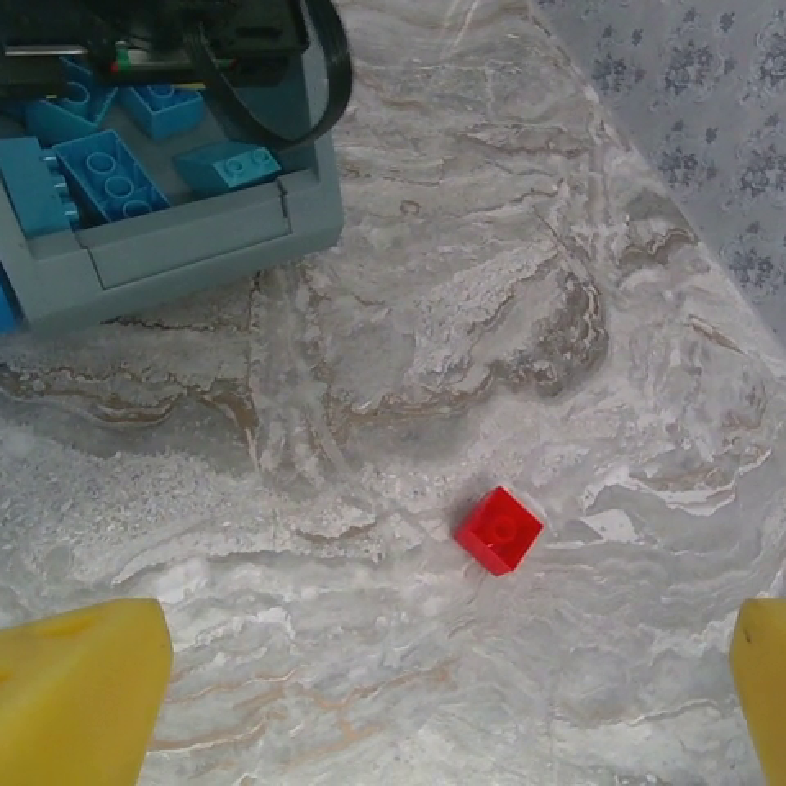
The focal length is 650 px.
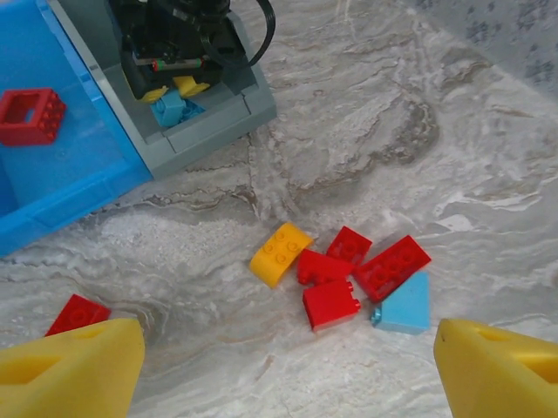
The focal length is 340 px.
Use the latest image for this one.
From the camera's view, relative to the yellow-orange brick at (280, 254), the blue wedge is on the right.
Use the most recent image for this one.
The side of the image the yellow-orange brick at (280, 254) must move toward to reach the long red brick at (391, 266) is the right.
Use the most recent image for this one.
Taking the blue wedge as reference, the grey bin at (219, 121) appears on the left side in the photo.
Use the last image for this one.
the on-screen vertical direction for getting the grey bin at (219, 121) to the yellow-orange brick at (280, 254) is down
